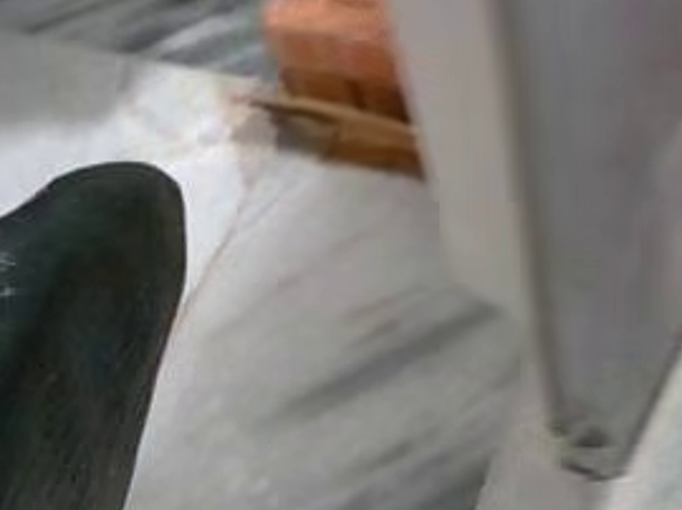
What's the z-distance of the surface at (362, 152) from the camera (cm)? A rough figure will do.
Approx. 104 centimeters.
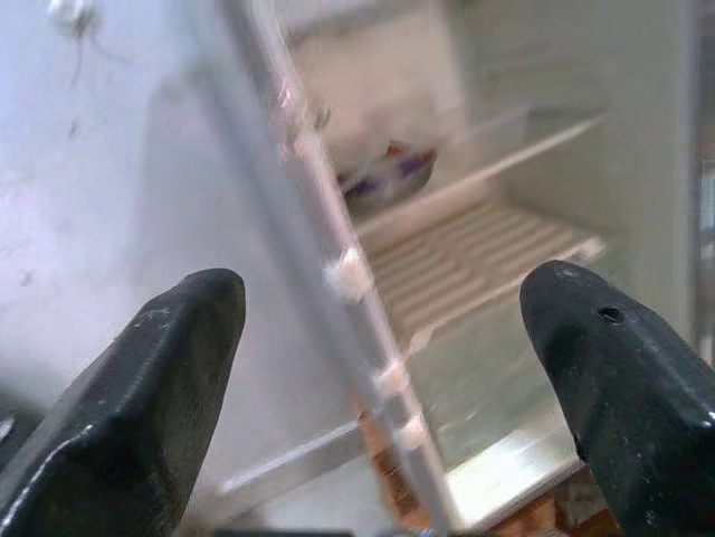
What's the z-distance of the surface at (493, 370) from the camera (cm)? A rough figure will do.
Approx. 66 centimeters.
